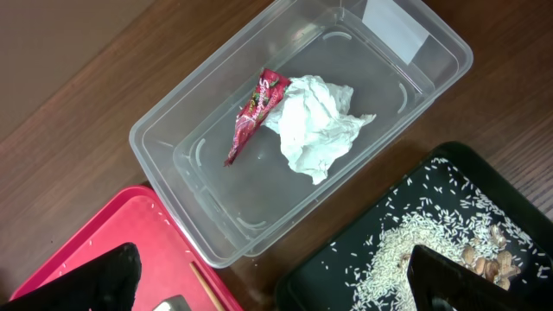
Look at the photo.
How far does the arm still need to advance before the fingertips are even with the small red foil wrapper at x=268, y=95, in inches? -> 11.1
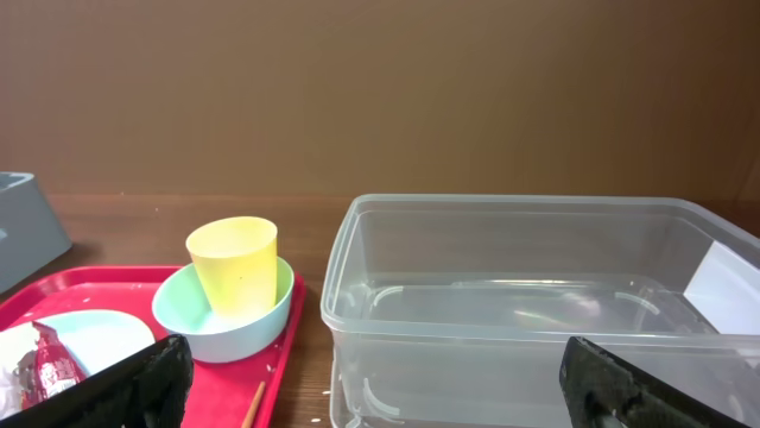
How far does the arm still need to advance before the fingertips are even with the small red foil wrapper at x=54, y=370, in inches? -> 5.3
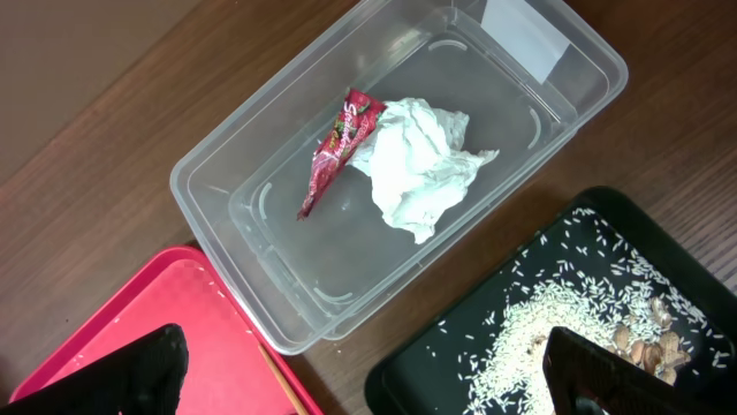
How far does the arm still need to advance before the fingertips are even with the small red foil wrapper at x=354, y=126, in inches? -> 11.1
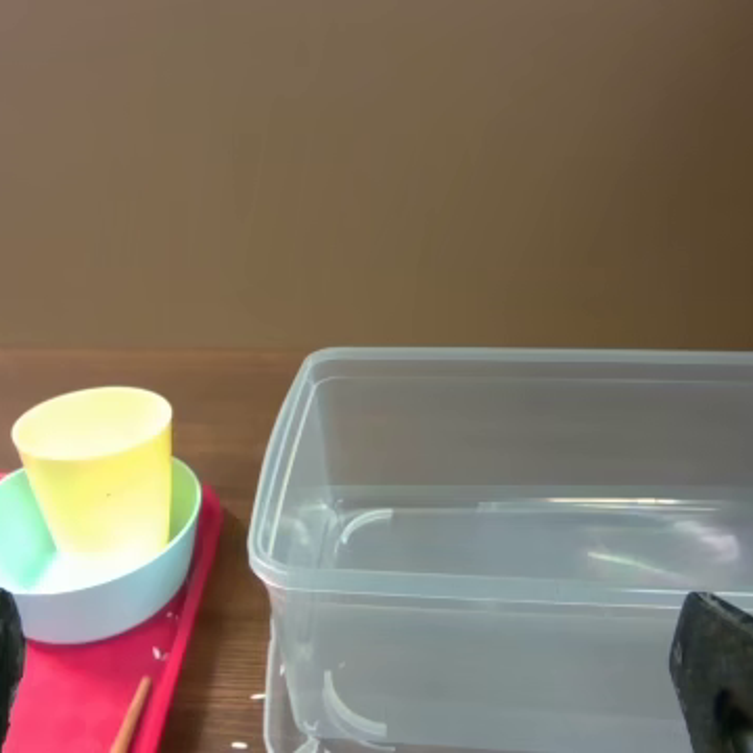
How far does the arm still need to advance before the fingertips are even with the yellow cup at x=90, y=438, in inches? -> 8.6
